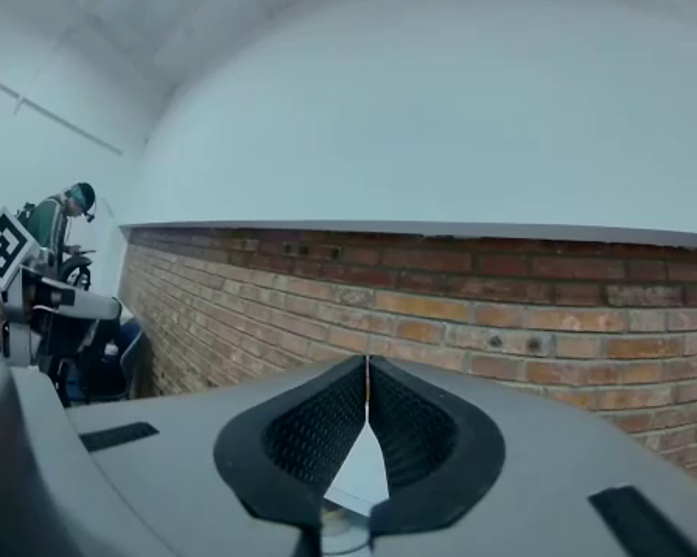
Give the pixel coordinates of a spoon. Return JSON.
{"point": null}
Where in the image can you see the brick wall? Return JSON.
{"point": [582, 305]}
Camera distance of the point at column 535, row 318 (mm)? Return JSON.
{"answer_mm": 435}
